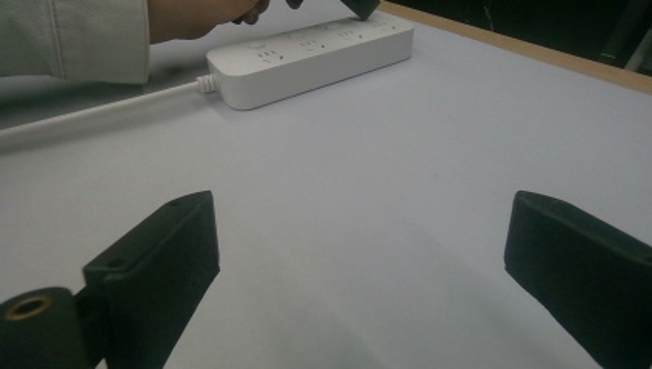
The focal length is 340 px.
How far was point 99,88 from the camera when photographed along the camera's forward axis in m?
0.31

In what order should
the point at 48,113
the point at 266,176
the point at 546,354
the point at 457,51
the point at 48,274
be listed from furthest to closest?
the point at 457,51
the point at 48,113
the point at 266,176
the point at 48,274
the point at 546,354

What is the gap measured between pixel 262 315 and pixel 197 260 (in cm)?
8.4

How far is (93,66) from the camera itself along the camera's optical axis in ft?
0.86

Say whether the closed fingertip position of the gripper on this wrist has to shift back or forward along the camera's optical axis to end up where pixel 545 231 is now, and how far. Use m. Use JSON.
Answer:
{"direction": "back", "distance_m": 0.032}

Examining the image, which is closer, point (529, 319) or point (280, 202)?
point (529, 319)

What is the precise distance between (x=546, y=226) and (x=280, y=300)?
11.6 centimetres

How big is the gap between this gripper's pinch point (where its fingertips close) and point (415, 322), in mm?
74

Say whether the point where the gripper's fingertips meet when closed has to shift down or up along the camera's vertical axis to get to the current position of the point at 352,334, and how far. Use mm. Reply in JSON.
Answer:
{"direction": "down", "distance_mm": 59}

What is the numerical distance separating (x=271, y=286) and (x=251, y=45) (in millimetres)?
227

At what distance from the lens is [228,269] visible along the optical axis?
0.553 feet

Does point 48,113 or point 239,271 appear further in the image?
point 48,113

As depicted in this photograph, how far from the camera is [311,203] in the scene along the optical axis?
0.20 metres

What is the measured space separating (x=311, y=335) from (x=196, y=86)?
0.728 ft

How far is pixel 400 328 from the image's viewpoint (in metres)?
0.15

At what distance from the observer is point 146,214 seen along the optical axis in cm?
19.5

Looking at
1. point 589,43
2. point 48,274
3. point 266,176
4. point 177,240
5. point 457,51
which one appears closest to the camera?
point 177,240

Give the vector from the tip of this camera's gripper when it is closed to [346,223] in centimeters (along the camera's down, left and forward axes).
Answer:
(1.6, -0.3, 7.8)

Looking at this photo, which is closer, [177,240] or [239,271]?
[177,240]

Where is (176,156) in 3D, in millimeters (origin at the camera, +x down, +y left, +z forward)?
(-20, 105, 235)

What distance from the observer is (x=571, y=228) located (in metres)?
0.07

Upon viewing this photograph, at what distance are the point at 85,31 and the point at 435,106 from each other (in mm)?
279

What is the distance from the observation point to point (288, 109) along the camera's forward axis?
10.95 inches

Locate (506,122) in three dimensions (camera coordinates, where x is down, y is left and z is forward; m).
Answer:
(-0.049, -0.144, 0.265)

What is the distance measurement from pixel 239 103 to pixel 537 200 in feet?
0.78

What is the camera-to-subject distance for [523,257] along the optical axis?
0.09 metres

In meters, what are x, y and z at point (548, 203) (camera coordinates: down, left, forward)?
(0.005, -0.055, 0.082)
